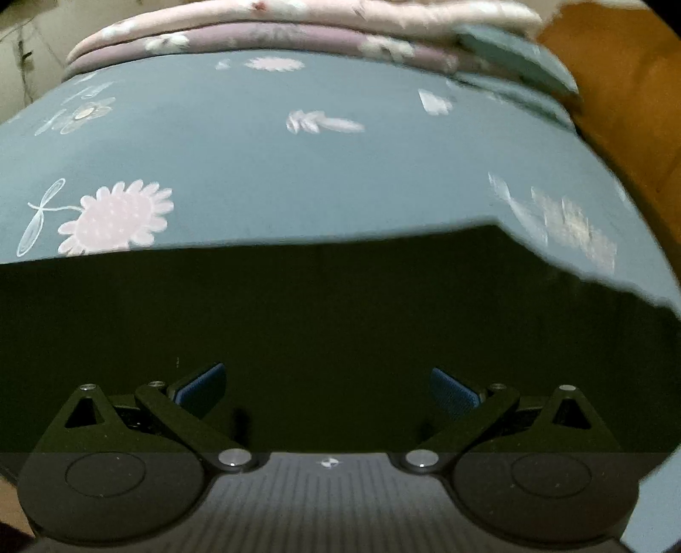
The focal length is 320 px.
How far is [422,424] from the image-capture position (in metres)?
0.169

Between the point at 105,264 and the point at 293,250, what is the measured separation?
155 mm

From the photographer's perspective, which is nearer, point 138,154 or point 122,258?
point 122,258

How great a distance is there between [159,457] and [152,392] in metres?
0.038

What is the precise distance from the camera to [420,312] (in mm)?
216

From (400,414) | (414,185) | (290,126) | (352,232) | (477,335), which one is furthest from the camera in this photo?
(290,126)

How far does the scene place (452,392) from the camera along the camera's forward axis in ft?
0.364

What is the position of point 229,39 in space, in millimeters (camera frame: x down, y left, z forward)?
(-804, 321, 727)

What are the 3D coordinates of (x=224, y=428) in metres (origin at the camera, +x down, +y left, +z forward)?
(0.074, 0.059, 0.158)

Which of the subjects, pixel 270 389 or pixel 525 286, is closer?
pixel 270 389

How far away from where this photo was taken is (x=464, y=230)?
26.2 cm

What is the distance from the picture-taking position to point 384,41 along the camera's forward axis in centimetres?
70.6

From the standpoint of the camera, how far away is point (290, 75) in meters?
0.555

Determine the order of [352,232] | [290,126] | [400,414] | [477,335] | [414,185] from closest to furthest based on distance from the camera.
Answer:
[400,414] < [477,335] < [352,232] < [414,185] < [290,126]

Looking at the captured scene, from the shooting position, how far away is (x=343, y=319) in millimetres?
207

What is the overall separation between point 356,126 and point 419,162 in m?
0.113

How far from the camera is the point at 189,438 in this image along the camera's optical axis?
6.4cm

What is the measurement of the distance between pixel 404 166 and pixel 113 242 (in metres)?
0.324

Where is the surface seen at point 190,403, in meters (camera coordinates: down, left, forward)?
(0.039, 0.050, 0.100)

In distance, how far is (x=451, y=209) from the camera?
12.13 inches

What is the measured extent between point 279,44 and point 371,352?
973 millimetres

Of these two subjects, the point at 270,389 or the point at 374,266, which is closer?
the point at 270,389

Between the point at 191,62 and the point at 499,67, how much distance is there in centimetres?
89.7
